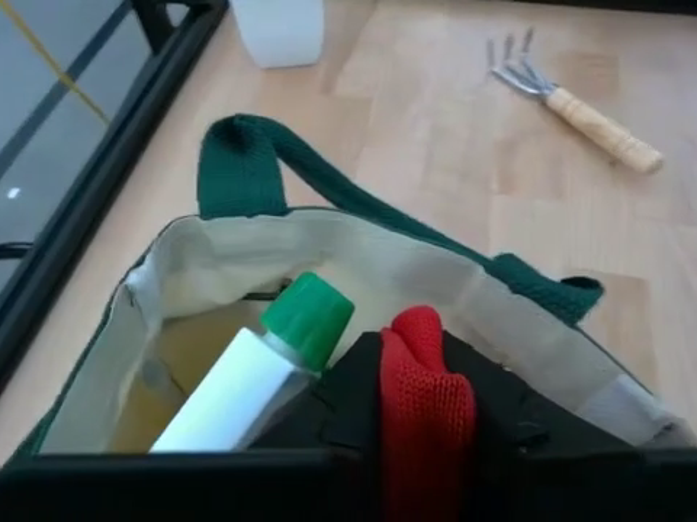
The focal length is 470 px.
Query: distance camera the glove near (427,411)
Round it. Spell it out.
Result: seven centimetres
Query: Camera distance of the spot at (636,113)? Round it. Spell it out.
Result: thirty-four centimetres
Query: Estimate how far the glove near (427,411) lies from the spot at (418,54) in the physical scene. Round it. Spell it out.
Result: thirty-eight centimetres
